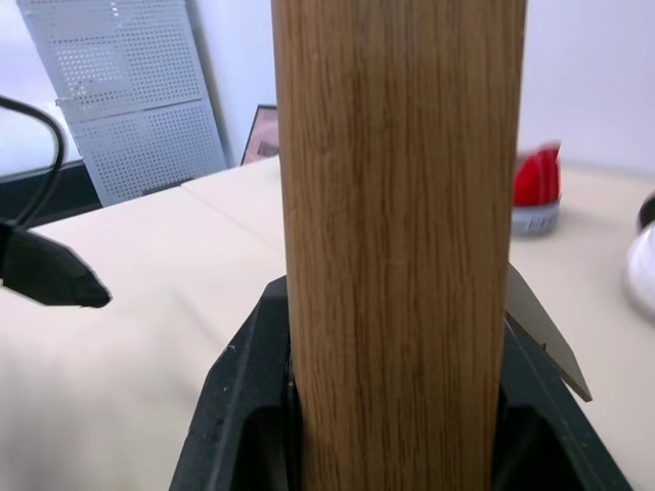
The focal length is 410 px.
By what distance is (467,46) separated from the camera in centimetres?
5.3

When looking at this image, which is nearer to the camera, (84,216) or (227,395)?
(227,395)

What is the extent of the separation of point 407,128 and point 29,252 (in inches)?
6.84

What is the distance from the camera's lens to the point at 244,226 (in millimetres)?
529

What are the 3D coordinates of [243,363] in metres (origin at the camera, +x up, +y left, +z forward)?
(-0.019, 0.012, 0.064)

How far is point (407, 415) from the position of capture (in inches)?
2.26

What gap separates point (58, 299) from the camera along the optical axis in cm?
17.0

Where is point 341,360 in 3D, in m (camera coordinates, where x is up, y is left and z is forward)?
(-0.016, -0.003, 0.056)

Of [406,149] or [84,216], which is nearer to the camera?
[406,149]

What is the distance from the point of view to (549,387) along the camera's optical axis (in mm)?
60

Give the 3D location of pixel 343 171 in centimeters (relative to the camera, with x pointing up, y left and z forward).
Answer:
(1.0, -0.3, 5.4)

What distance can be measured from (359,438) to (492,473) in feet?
0.072

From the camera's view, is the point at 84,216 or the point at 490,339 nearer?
the point at 490,339

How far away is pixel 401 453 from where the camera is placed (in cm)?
5.8

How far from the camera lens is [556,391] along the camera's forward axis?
6.0cm

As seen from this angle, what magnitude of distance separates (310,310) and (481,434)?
32mm

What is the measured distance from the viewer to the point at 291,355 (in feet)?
0.203

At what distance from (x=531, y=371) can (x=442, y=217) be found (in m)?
0.030

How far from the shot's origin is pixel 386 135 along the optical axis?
54mm
